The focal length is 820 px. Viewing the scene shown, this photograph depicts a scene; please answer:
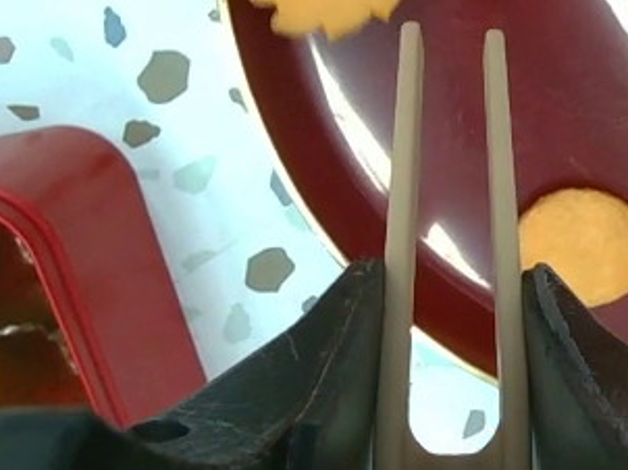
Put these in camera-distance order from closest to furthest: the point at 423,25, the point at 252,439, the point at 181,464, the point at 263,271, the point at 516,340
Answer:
the point at 181,464 → the point at 252,439 → the point at 516,340 → the point at 423,25 → the point at 263,271

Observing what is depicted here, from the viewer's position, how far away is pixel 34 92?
0.892 feet

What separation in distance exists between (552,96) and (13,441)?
0.221 m

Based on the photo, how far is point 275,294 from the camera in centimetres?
28.6

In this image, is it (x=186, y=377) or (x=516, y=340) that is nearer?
(x=516, y=340)

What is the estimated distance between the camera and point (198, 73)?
259 millimetres

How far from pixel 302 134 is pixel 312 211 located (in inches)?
0.90

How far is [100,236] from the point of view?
0.829 feet

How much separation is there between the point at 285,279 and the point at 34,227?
8.5 centimetres

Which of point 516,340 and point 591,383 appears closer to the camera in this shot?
point 591,383

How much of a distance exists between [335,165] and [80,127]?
3.29 inches

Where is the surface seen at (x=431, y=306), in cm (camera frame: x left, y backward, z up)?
(-3.7, -25.7, -2.2)

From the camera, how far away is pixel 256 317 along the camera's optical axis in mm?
291

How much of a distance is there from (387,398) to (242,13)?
0.131 metres

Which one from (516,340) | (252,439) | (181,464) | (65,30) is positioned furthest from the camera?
(65,30)

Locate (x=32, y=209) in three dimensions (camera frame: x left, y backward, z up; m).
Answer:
(0.072, -0.229, 0.007)

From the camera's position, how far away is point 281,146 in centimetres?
23.7

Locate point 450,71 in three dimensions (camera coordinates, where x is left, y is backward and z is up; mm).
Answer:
(-40, -239, 49)

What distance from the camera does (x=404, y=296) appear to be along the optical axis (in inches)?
5.34

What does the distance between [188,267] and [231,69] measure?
0.071 m

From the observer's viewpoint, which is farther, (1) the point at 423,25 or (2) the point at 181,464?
(1) the point at 423,25

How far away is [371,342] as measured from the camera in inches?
4.67

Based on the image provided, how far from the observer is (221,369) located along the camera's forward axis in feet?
0.992
